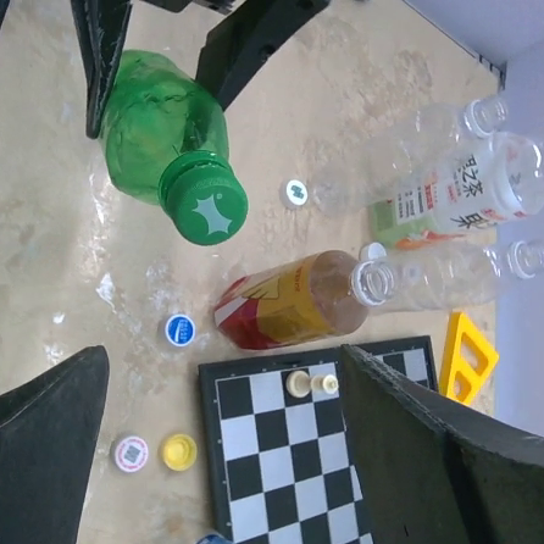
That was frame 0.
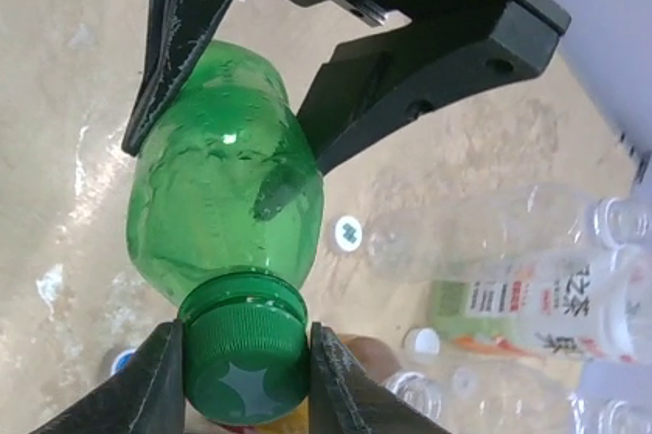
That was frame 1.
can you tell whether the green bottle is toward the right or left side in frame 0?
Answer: left
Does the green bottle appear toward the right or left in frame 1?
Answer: left
